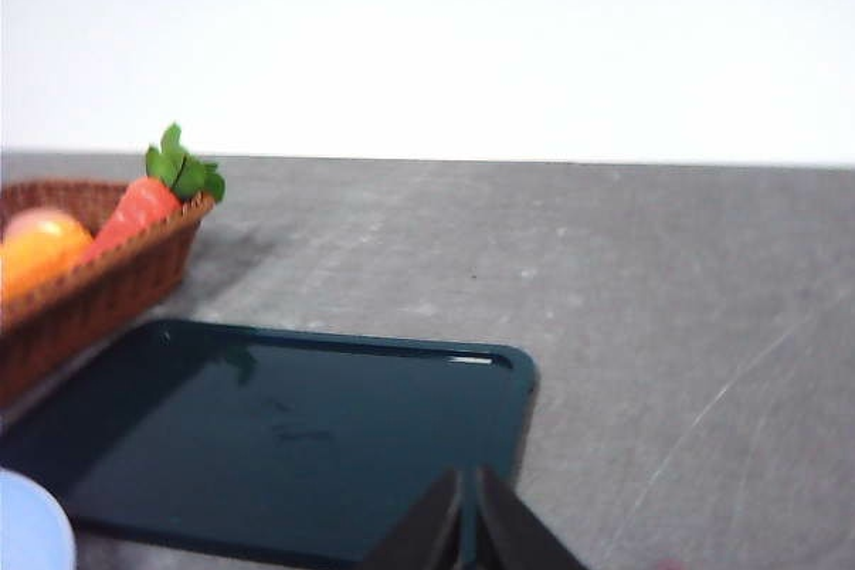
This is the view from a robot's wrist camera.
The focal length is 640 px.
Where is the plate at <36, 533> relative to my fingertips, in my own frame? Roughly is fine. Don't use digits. Left seven inches, then down four inches, then forward five inches.
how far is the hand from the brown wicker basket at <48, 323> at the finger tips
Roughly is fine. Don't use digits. Fourteen inches.
